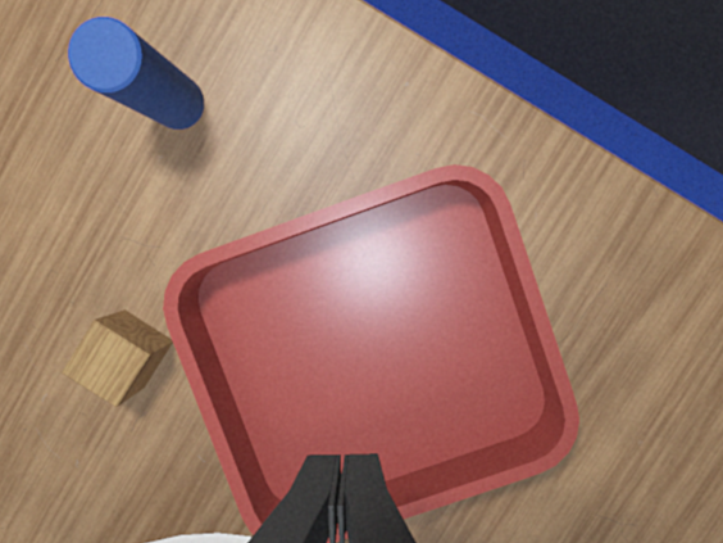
Seen from the camera, the cylinder at <133, 73> lies at a depth of 8 in.
From the viewpoint of this photo, the spot at pixel <114, 270> is 11 in away.
The z-distance from the camera to the tray at <377, 345> is 11 in.
The estimated depth of the block at <117, 357> from the camera is 10 in.
The z-distance from the camera to the spot at pixel <39, 467> is 12 in.
Between the spot at pixel <715, 81> and the spot at pixel <8, 325>, the object deeper in the scene is the spot at pixel <715, 81>.
The spot at pixel <223, 267> appears at a camera distance of 11 in.
The real-world distance between the tray at <377, 345> and the cylinder at <133, 73> is approximately 7 in.
